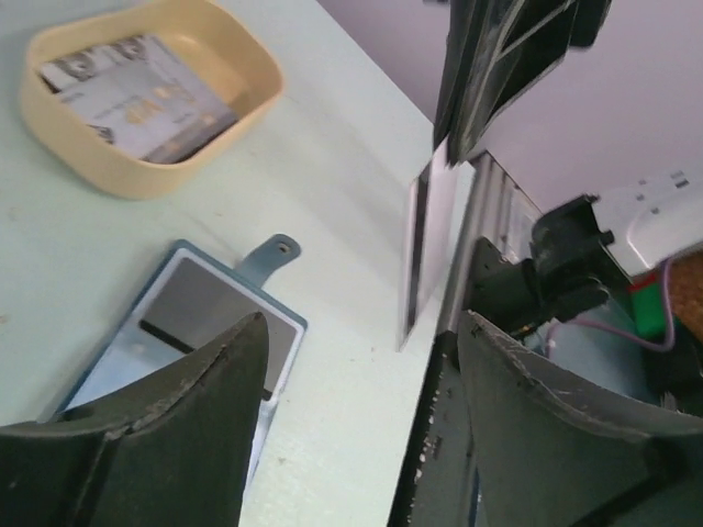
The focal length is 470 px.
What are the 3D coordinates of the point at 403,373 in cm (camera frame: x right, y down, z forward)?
(4.2, 8.9, 38.0)

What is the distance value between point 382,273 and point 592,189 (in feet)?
1.504

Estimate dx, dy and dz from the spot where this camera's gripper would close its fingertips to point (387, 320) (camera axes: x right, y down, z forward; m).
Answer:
(0.027, 0.029, 0.248)

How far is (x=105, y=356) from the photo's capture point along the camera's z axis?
237mm

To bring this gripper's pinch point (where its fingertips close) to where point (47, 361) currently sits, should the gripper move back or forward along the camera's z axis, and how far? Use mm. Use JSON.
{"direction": "forward", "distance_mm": 80}

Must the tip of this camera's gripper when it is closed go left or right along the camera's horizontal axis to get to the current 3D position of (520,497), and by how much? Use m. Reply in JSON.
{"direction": "right", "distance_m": 0.029}

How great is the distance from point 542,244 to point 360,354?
202 millimetres

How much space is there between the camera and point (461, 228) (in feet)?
1.824

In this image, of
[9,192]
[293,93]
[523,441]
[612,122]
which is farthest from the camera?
[612,122]

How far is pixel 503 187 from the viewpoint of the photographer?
0.696 metres

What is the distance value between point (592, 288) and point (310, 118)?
11.89 inches

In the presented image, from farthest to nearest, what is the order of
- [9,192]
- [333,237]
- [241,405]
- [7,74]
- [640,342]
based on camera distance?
1. [640,342]
2. [333,237]
3. [7,74]
4. [9,192]
5. [241,405]

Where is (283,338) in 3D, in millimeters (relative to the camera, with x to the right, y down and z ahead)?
(-43, 48, 304)

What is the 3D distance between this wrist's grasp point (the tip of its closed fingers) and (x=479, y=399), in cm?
4.5

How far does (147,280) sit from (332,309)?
137mm

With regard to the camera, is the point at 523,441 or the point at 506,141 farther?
the point at 506,141

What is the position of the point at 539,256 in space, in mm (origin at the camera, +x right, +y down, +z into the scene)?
(174, -6, 429)

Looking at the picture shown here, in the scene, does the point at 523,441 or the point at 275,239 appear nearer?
the point at 523,441

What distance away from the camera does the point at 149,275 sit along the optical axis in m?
0.283

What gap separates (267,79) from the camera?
0.392m

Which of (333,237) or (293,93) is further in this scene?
(293,93)

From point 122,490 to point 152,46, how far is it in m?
0.353

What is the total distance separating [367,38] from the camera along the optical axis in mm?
658

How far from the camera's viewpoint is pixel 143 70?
1.047ft

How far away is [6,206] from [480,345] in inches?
10.02

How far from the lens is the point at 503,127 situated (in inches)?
27.26

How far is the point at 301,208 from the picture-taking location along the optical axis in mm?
395
